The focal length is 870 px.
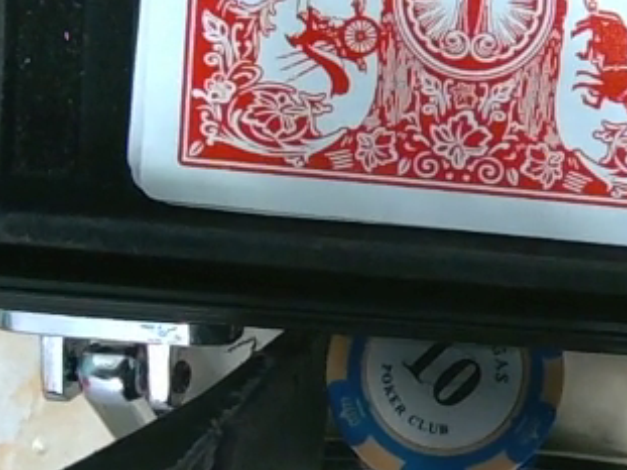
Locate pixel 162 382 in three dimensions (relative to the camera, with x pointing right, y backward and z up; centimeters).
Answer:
(-2.1, -12.9, -2.1)

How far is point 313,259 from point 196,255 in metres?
0.015

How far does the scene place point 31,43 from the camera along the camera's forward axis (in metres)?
0.151

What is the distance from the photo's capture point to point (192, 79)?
124mm

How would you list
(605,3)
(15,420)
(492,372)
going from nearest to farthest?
(605,3), (492,372), (15,420)

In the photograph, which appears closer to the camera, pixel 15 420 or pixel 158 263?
pixel 158 263

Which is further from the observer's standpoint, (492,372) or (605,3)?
(492,372)

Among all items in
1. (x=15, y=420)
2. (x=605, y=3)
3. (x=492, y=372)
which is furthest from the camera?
(x=15, y=420)

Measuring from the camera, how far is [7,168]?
0.153 meters

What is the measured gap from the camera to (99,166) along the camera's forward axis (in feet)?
0.479

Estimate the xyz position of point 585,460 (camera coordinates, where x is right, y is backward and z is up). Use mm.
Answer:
(47, -146, -39)

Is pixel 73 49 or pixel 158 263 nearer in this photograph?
pixel 158 263

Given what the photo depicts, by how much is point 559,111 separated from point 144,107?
0.190 feet

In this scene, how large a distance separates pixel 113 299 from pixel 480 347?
0.058 m

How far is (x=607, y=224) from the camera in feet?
0.377

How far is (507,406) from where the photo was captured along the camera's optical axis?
141 mm

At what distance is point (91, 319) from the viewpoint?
0.409ft

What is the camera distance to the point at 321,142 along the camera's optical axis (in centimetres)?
12.1

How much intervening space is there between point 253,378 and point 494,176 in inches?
1.66

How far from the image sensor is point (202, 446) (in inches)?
3.78

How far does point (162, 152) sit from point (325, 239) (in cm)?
2.8

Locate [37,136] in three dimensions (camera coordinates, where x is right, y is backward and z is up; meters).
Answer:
(-0.044, -0.152, 0.016)
